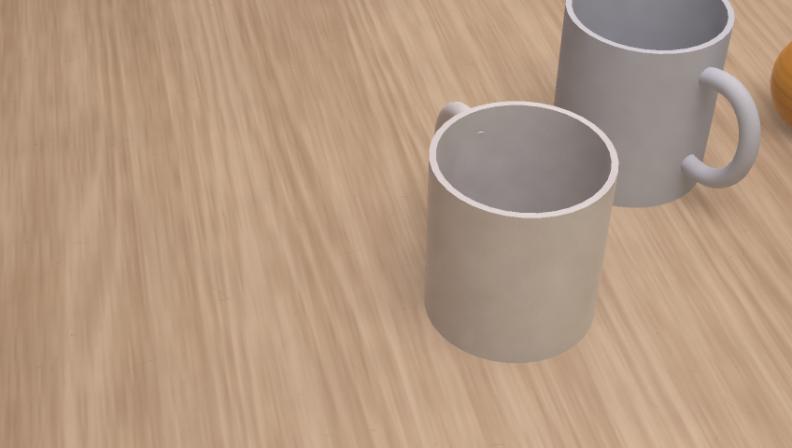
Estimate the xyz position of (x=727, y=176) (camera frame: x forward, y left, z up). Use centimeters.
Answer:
(58.8, -16.1, 2.3)

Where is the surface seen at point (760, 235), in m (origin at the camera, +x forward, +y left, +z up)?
(0.607, -0.184, -0.006)

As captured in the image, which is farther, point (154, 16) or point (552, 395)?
point (154, 16)

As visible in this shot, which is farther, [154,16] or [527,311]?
[154,16]

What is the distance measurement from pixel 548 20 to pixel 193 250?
292 millimetres

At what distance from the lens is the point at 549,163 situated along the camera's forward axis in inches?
22.02

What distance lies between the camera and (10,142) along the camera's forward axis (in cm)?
66.0

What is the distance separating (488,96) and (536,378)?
216 millimetres

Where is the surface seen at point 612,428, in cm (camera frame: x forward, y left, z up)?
(51.3, -9.2, -8.7)

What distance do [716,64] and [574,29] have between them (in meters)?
0.070

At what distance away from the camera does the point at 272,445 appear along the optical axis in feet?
1.657

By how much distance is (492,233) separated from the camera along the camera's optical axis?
49.4cm

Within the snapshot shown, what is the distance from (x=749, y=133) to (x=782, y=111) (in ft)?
0.338

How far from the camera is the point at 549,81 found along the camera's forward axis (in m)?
0.708

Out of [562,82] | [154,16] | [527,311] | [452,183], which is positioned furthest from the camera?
[154,16]

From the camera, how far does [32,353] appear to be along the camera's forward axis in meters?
0.543

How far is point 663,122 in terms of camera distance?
1.927 ft

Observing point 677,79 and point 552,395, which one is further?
point 677,79

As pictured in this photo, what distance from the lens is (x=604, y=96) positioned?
585mm

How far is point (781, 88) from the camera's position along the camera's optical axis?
25.58 inches

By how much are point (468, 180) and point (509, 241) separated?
7.6cm

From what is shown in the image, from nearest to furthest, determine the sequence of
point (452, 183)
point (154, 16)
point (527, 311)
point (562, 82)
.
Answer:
1. point (527, 311)
2. point (452, 183)
3. point (562, 82)
4. point (154, 16)

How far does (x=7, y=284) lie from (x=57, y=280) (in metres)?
0.024
